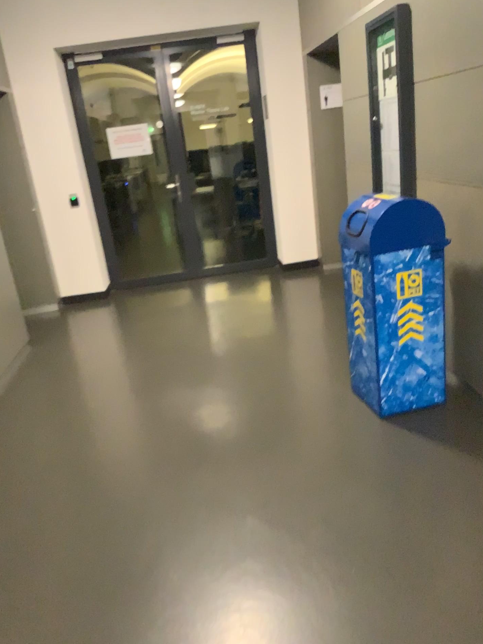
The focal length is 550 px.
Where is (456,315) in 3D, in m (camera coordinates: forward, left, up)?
(2.70, -1.06, 0.03)

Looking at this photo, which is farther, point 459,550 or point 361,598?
point 459,550

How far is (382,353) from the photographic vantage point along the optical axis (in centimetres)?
269

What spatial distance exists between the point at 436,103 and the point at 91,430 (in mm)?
2479

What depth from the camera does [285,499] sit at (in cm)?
229

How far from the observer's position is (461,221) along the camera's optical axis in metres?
2.65

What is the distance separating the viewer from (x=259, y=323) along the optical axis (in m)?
4.48

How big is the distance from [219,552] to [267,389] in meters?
1.38

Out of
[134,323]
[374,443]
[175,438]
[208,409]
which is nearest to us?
[374,443]

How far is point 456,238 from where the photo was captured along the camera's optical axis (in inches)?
106

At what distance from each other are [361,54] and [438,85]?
3.67ft

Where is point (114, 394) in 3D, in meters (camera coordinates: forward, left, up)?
(3.49, 0.81, -0.46)

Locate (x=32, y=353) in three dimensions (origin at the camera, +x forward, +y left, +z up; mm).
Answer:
(4486, 1712, -262)

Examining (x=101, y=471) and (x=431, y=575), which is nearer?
(x=431, y=575)

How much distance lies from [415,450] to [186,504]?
1077mm

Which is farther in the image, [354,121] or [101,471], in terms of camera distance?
[354,121]

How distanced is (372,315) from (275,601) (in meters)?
1.39

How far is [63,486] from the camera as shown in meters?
2.56

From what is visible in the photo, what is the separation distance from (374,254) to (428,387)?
0.73 metres

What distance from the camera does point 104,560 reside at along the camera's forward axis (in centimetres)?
206

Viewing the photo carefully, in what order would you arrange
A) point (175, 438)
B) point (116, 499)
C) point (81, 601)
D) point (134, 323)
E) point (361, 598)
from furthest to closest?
point (134, 323)
point (175, 438)
point (116, 499)
point (81, 601)
point (361, 598)

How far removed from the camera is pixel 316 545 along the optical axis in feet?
6.62

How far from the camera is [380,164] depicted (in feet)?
11.6
